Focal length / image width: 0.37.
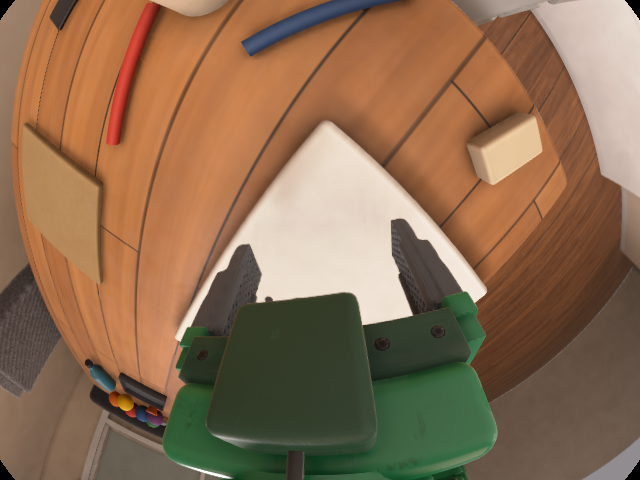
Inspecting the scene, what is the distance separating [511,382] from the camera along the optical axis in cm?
287.2

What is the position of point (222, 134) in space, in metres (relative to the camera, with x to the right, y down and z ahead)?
(-0.081, -0.088, 0.170)

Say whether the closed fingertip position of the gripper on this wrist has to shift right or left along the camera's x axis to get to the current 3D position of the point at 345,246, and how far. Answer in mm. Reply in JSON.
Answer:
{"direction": "right", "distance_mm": 21}

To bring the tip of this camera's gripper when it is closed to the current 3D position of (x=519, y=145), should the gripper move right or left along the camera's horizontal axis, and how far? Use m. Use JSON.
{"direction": "right", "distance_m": 0.175}

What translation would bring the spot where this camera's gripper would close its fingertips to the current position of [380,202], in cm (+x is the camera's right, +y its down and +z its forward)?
(4.7, -3.6, 2.2)

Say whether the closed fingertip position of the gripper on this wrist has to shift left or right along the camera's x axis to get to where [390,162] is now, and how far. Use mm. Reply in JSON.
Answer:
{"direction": "right", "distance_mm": 58}

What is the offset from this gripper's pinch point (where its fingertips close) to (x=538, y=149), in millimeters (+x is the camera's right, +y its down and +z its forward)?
(206, -92, -17)

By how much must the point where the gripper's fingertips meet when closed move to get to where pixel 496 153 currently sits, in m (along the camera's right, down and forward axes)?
(0.147, -0.079, -0.010)

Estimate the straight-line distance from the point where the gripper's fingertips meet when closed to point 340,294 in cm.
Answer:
10.4

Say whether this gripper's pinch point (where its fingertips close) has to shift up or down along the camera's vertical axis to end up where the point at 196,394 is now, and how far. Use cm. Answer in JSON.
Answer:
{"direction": "down", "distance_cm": 4.2}

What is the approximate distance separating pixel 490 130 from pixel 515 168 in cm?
4.1

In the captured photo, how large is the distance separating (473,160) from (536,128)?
0.078 metres

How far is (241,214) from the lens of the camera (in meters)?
0.209

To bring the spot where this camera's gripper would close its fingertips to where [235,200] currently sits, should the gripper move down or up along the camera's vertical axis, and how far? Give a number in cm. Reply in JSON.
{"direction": "up", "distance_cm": 4.2}

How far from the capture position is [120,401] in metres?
0.600

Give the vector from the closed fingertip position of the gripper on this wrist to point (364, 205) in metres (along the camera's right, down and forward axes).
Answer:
(0.034, -0.033, 0.024)

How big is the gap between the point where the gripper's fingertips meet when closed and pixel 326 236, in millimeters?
40

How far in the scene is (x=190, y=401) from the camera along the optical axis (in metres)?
0.052

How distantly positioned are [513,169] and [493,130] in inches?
1.55

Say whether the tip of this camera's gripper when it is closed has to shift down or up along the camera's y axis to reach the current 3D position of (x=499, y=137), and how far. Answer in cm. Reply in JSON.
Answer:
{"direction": "up", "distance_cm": 9.2}
